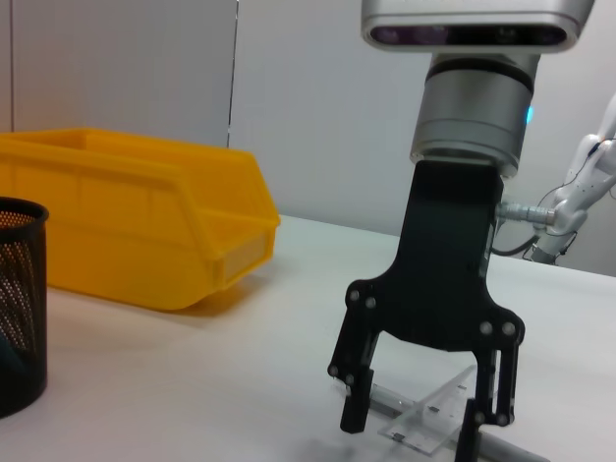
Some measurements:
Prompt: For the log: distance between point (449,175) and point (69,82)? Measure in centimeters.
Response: 42.1 cm.

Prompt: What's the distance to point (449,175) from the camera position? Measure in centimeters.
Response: 28.1 cm.

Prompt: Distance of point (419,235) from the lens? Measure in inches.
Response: 11.1 in.

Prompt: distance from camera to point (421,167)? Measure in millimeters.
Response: 287 mm.

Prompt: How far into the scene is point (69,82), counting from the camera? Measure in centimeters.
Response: 56.4 cm.

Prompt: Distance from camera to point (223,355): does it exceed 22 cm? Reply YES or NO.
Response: YES.

